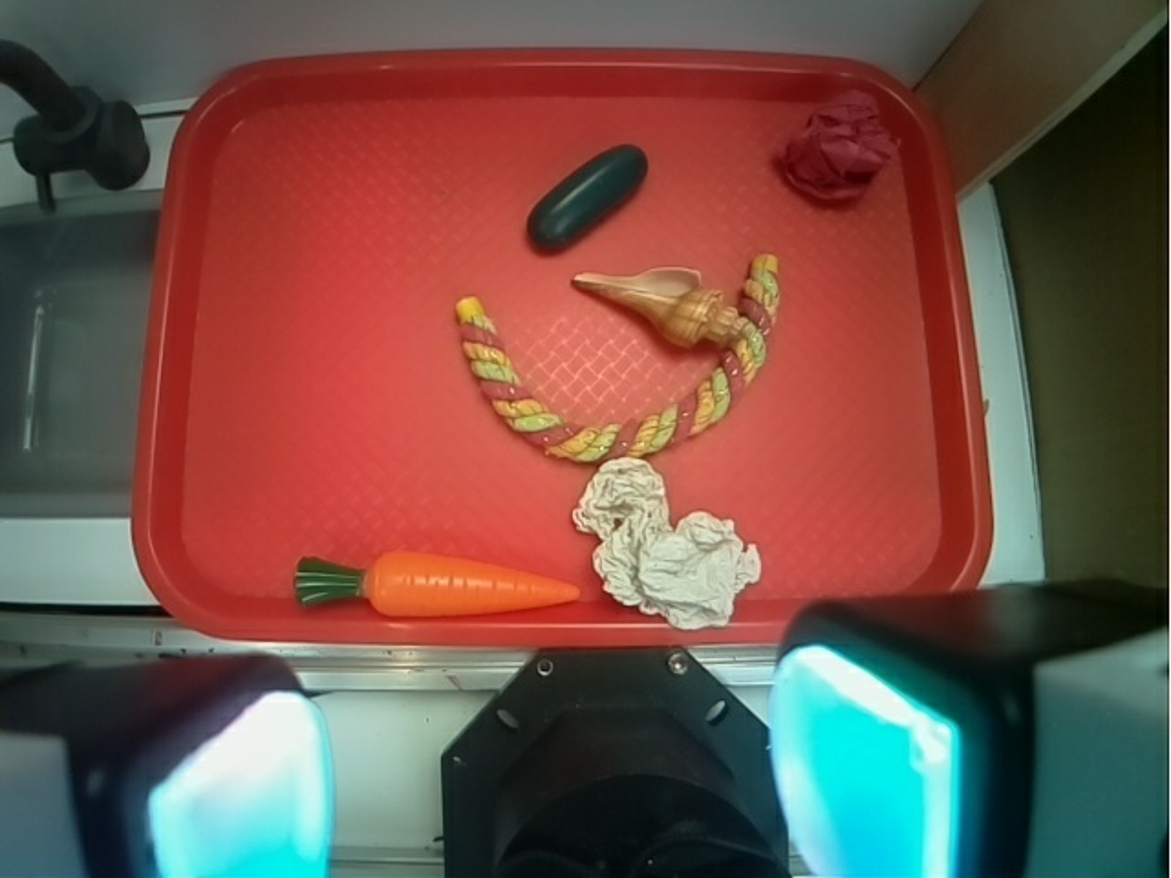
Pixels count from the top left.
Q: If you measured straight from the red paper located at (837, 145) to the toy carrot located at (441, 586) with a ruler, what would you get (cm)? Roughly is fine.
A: 28 cm
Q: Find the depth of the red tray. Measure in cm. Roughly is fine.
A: 31 cm
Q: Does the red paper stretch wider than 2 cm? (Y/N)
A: Y
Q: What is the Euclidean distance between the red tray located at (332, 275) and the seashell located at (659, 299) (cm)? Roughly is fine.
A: 17 cm
